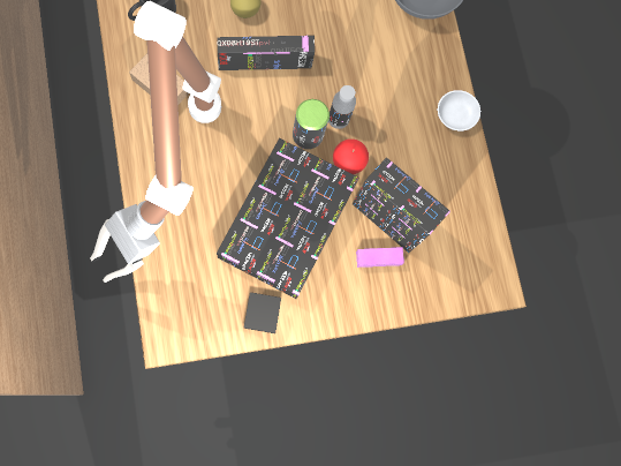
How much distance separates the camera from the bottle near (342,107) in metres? 1.48
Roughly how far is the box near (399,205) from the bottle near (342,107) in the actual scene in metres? 0.25
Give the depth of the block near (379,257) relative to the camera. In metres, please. 1.50
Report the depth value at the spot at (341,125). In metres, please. 1.56
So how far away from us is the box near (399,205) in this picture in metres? 1.37
